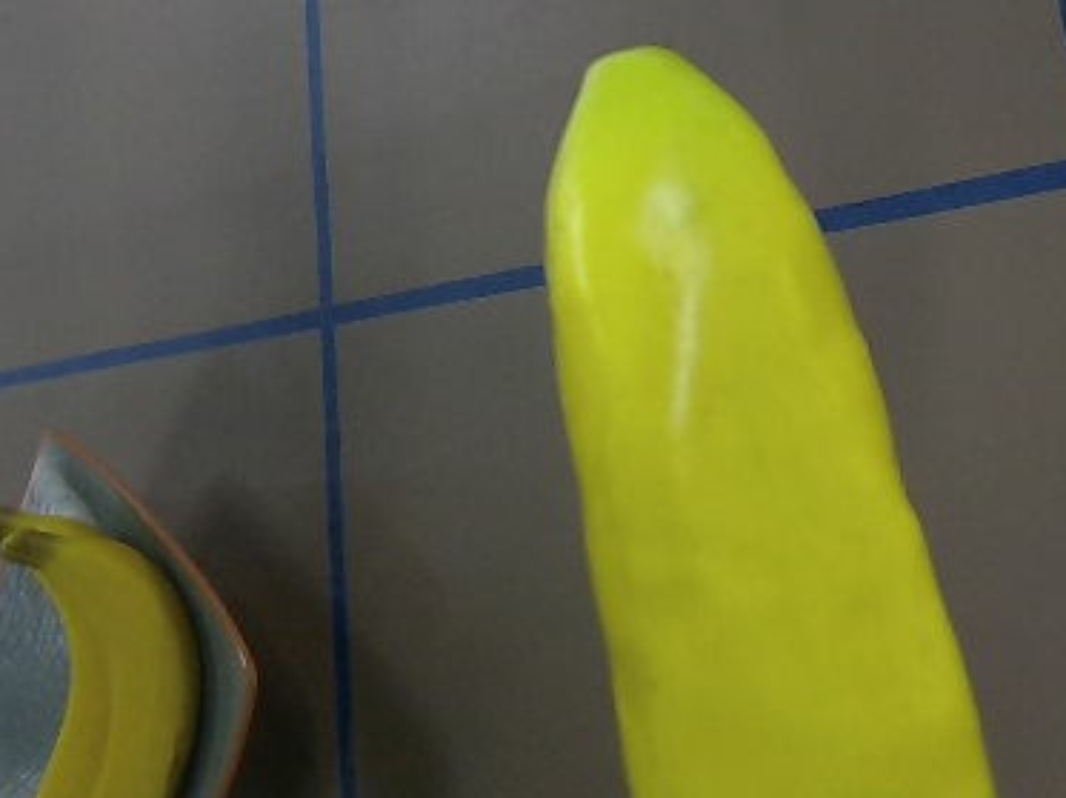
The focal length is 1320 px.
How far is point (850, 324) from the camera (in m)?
0.154
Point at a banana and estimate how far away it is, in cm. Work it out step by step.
Position in the image: (798, 722)
Edge pixels: (587, 535), (896, 465)
Span in the image = sqrt((896 - 587)^2 + (535 - 465)^2) = 317 px
Real span: about 3.4 cm
Distance from the camera = focal length * real span / span in the image = 1320 * 3.4 / 317 = 14.2 cm
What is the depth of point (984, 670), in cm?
46.8
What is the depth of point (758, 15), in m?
0.544
